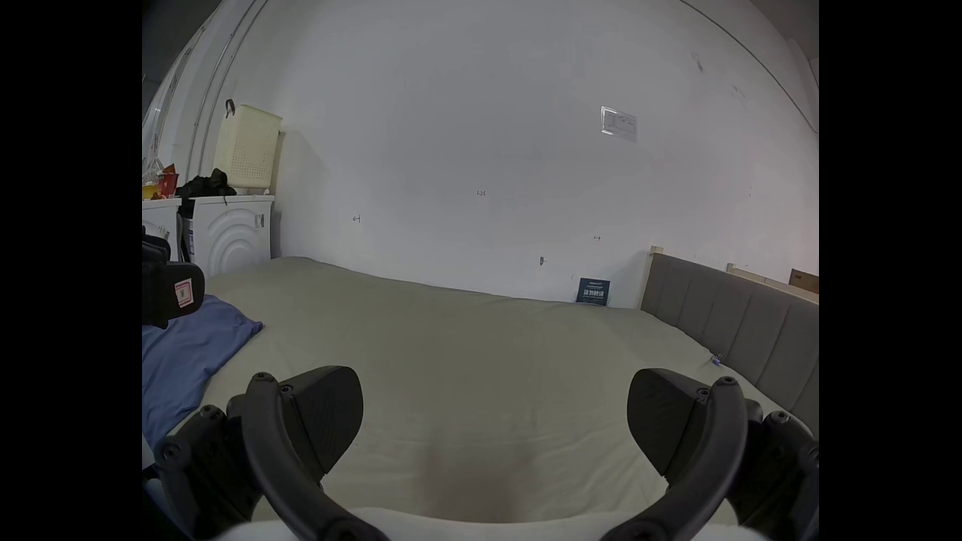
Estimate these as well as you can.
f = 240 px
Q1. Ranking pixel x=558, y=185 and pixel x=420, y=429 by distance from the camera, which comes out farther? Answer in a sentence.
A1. Pixel x=558, y=185 lies farther out.

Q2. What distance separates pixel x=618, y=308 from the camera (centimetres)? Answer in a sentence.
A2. It's about 107.8 centimetres away.

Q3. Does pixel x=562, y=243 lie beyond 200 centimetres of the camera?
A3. No.

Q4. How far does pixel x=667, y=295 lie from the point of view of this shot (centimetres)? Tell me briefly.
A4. 86.3 centimetres from the camera.

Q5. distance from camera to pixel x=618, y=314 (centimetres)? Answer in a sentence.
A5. The camera is 98.0 centimetres from pixel x=618, y=314.

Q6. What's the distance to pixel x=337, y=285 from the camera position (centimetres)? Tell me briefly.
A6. 91.3 centimetres, roughly.

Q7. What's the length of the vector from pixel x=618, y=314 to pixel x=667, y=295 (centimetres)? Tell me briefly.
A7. 24.8 centimetres or so.

